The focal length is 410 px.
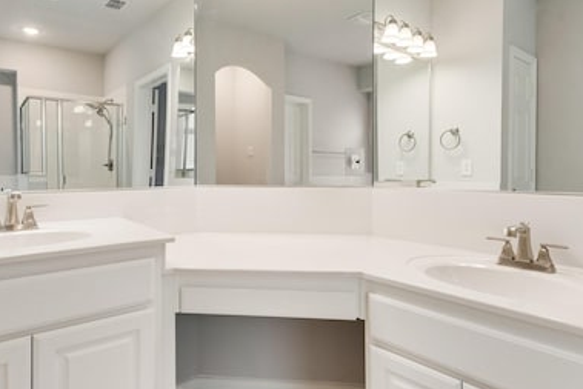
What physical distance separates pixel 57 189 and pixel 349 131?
1191mm

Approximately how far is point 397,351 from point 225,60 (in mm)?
1331

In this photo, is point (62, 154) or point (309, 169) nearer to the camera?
point (62, 154)

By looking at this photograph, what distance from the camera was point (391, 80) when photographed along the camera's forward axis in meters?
1.66

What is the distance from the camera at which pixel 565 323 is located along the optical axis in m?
0.79

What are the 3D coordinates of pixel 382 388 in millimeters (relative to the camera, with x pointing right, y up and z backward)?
(236, -508, -1136)

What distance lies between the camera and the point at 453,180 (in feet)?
4.90

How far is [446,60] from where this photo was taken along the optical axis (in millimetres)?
1499

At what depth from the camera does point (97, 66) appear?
157 centimetres

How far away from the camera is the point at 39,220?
56.3 inches

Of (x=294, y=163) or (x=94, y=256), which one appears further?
(x=294, y=163)

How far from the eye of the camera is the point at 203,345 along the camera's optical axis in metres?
1.95

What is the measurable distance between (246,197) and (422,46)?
95cm

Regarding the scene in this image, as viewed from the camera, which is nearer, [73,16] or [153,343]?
[153,343]

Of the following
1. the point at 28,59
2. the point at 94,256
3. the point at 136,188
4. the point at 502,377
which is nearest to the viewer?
the point at 502,377

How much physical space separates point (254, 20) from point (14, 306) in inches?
55.3

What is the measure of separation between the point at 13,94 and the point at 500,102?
169 centimetres

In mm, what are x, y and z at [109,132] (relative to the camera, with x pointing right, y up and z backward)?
(-746, 256, -1608)

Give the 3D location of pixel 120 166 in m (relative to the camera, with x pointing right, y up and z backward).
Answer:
(-0.71, 0.12, -1.64)

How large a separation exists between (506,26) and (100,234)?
58.4 inches

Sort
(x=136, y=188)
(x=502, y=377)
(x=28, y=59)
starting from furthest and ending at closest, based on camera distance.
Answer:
(x=136, y=188), (x=28, y=59), (x=502, y=377)

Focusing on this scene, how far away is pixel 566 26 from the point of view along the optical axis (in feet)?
3.98

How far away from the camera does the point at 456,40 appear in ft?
4.83
